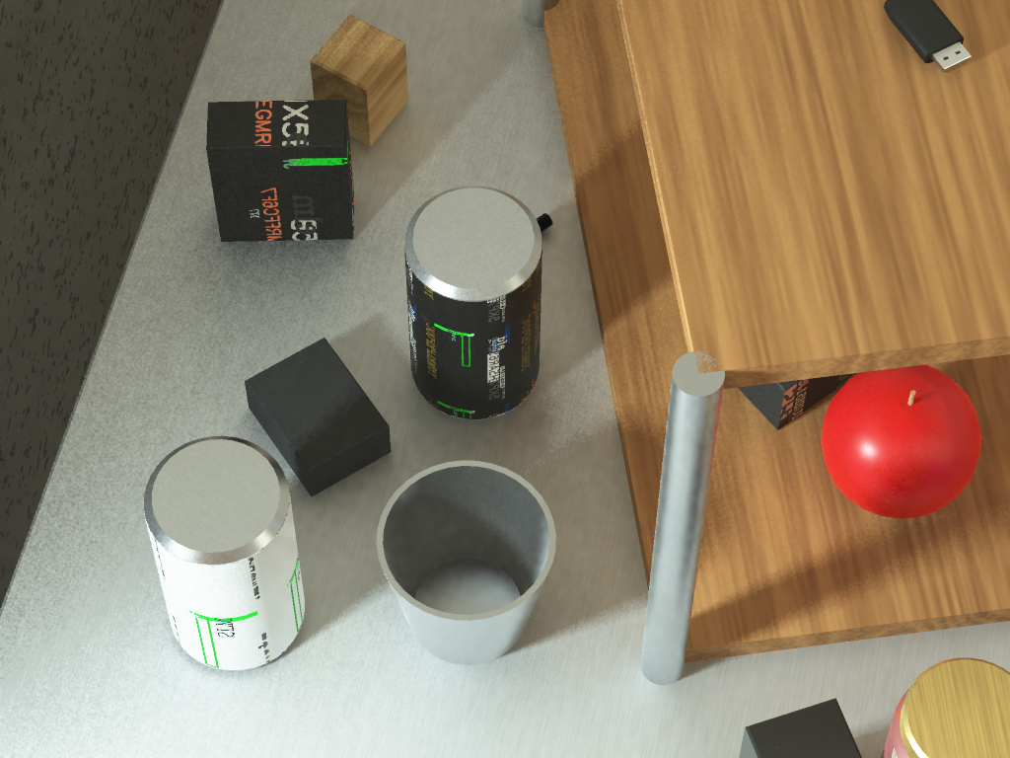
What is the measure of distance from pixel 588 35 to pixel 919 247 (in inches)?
16.77

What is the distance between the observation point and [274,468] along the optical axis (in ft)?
4.07

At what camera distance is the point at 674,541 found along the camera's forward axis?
1.19 metres

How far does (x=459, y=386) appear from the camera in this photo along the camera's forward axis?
1360 mm

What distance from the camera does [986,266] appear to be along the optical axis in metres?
1.11

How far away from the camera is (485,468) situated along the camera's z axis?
129.1 centimetres

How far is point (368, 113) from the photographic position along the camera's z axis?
145.1 centimetres

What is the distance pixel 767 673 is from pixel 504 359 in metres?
0.20

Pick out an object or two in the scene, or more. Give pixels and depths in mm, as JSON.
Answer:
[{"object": "plug", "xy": [928, 33], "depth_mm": 1160}, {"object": "block", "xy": [362, 76], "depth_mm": 1436}]

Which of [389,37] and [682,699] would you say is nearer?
[682,699]

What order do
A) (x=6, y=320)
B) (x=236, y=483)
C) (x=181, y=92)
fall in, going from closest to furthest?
(x=236, y=483), (x=6, y=320), (x=181, y=92)

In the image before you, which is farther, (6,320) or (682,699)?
(6,320)

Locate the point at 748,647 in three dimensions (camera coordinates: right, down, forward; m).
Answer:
(0.118, 0.130, 1.319)

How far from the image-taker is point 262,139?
1.38 meters

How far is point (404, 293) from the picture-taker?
1431 mm

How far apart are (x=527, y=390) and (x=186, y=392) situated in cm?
17.5

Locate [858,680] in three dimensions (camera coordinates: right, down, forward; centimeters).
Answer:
(17.1, 14.6, 131.9)

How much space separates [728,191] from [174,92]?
2.702 ft
